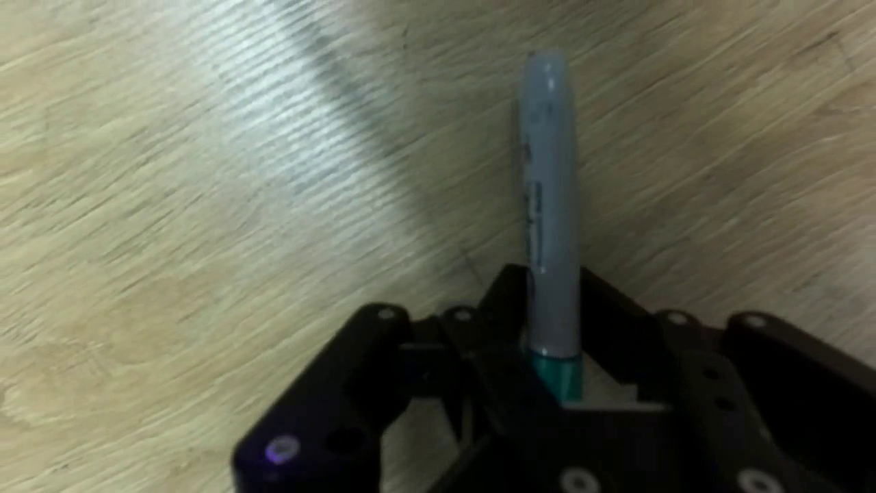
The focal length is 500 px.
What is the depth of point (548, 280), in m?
0.15
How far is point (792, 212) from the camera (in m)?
0.18
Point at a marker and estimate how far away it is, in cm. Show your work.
Position in the image: (549, 192)
Edge pixels: (528, 228), (578, 226)
Size in the image = sqrt((578 - 528)^2 + (228 - 226)^2) = 50 px
Physical size ≈ 1.5 cm
Depth = focal length * physical size / size in the image = 500 * 1.5 / 50 = 15.0 cm
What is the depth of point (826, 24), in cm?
17.8
